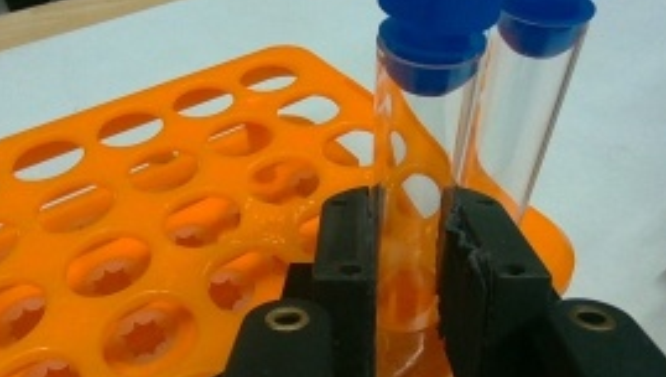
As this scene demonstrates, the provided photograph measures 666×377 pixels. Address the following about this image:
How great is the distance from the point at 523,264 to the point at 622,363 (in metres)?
0.018

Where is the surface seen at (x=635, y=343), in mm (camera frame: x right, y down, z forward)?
(37, 19, 63)

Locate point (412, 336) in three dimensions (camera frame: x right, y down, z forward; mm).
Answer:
(14, 25, 90)

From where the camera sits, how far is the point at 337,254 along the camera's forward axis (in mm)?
80

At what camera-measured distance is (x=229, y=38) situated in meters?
0.297

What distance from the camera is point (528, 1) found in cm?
7.1

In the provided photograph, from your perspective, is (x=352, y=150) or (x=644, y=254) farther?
(x=644, y=254)

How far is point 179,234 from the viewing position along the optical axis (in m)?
0.127

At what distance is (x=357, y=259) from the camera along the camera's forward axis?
0.079m

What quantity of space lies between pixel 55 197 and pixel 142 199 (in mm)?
22

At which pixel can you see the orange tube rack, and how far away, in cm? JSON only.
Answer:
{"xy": [77, 256], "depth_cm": 12.0}

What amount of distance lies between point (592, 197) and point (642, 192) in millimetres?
20

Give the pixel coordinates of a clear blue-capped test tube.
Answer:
(424, 145)

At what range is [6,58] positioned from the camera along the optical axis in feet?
0.937

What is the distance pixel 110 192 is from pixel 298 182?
47 mm

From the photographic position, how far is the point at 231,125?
0.513 ft

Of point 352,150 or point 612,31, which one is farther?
point 612,31

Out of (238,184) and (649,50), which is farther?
(649,50)

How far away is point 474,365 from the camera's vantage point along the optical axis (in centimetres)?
7.6
